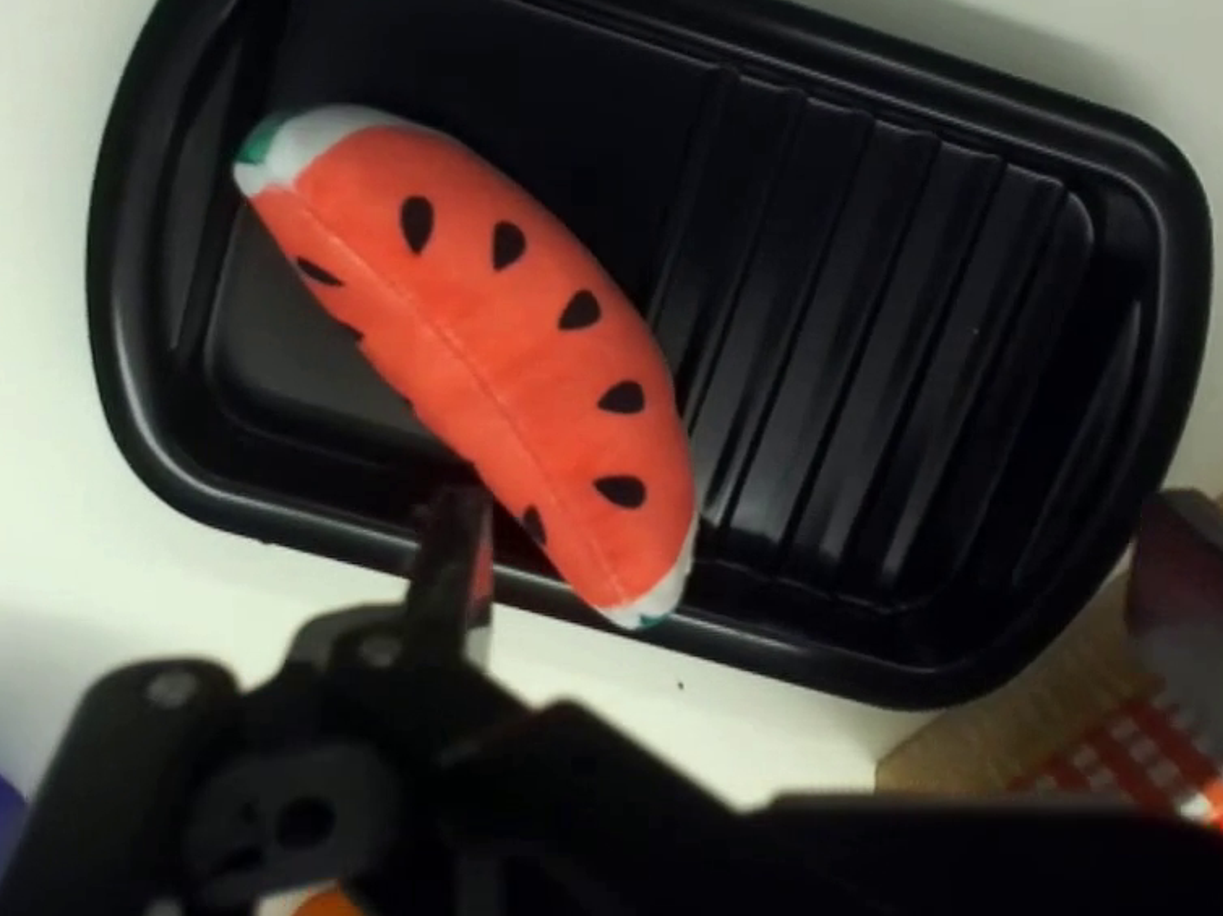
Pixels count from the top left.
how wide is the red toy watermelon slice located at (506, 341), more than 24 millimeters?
yes

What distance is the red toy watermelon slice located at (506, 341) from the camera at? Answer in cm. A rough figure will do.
The camera is 25 centimeters from the red toy watermelon slice located at (506, 341).

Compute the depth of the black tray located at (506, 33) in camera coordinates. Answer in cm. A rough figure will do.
I'd say 28 centimeters.

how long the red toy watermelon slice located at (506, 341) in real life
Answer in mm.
I'd put the red toy watermelon slice located at (506, 341) at 124 millimeters.

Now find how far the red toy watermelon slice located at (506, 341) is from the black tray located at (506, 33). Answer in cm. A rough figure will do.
The distance is about 8 centimeters.

